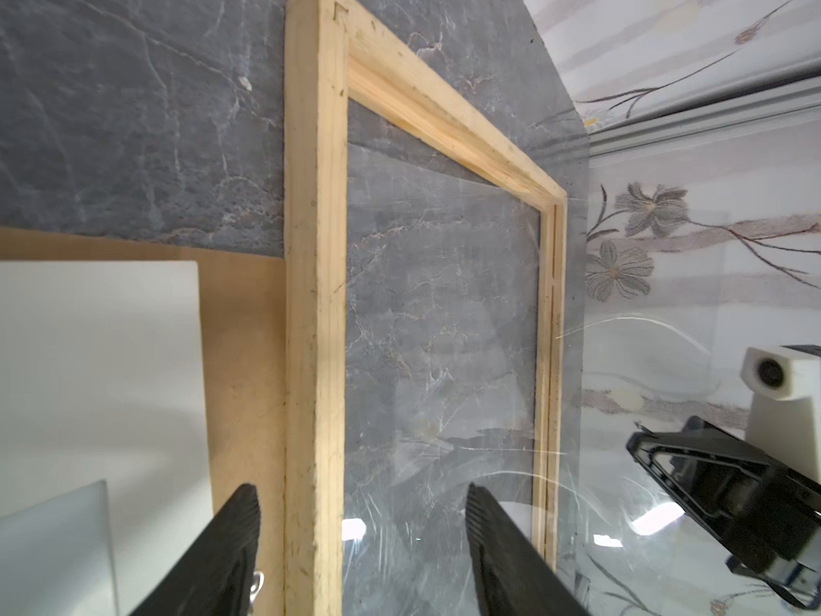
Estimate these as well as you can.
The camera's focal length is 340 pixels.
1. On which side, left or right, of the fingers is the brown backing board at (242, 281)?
left
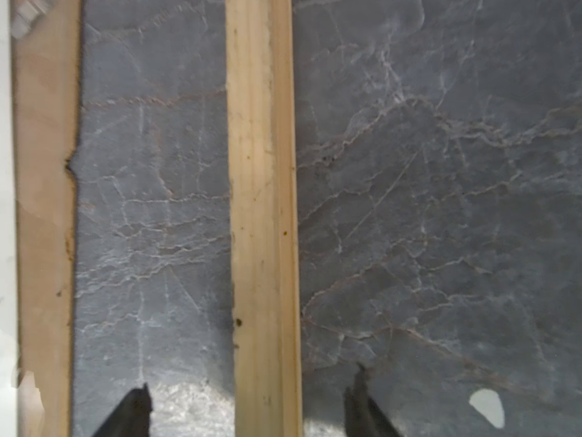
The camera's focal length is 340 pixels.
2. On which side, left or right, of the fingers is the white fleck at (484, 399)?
right
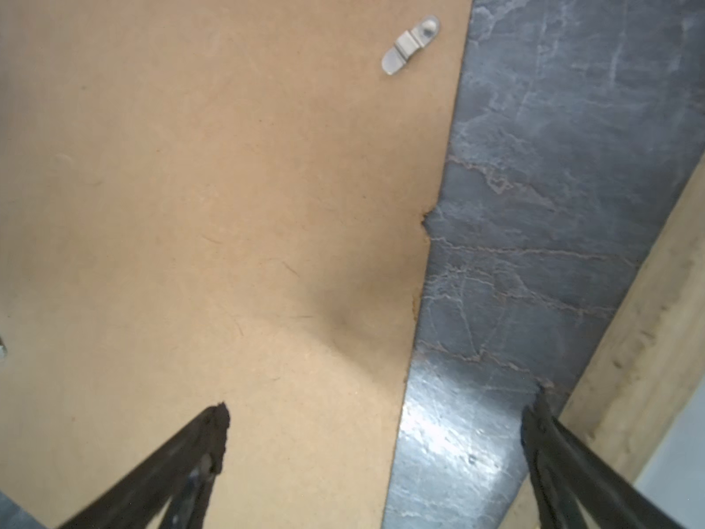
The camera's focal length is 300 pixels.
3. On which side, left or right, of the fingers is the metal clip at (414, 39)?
right
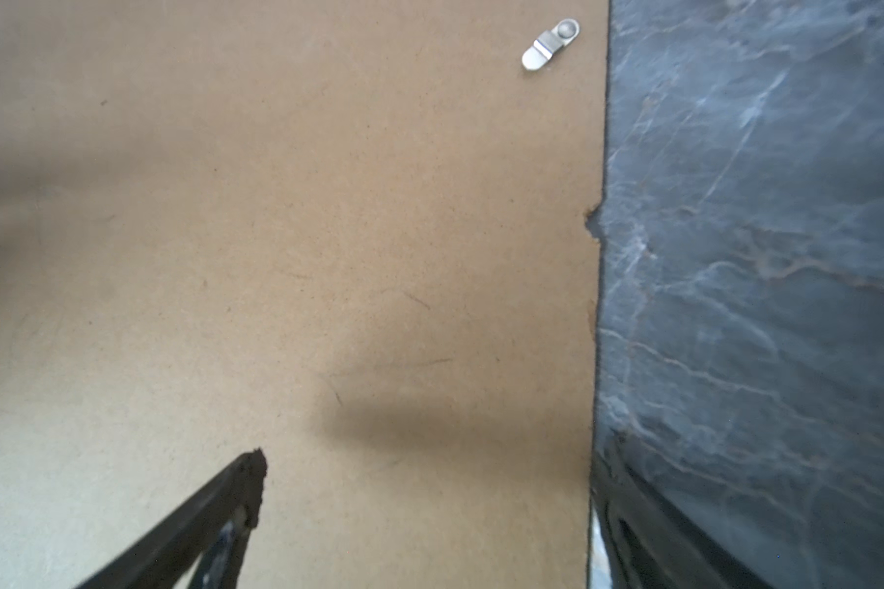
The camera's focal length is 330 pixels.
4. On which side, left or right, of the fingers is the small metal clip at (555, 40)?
right
